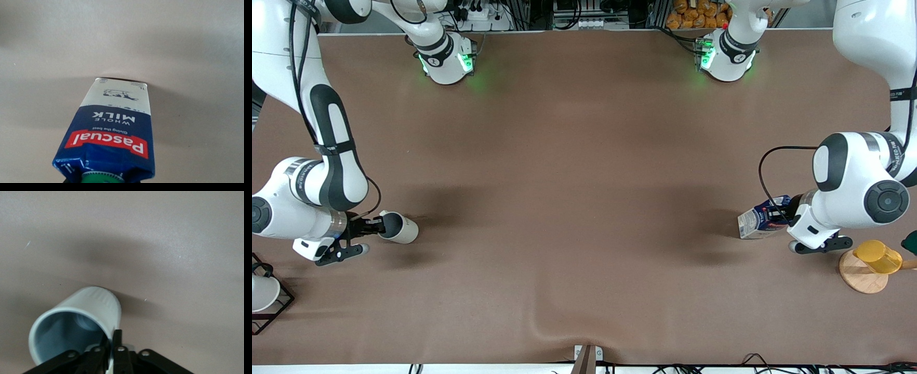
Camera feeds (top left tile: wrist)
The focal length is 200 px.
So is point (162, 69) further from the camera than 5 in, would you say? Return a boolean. True
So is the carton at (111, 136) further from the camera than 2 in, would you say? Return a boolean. True
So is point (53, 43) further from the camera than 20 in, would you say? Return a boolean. False
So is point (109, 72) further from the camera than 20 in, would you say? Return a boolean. False
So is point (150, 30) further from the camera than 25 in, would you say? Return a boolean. False
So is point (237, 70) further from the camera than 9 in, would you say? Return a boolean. True
